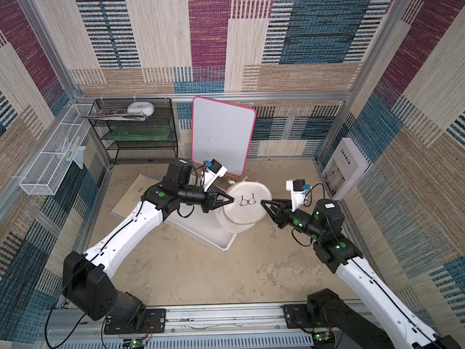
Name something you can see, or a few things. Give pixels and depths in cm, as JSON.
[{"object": "green board in shelf", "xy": [117, 133], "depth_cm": 100.5}, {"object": "black mesh shelf rack", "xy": [133, 133], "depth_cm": 99.8}]
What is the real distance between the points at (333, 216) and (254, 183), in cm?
23.3
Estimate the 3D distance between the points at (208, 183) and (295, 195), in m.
0.26
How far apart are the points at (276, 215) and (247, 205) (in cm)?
9.3
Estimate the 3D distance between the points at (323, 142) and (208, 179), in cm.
84.8
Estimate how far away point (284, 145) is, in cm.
121.2
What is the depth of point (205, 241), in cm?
86.4
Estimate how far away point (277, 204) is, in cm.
66.3
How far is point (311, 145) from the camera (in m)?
1.21
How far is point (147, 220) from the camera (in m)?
0.51
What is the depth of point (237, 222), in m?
0.73
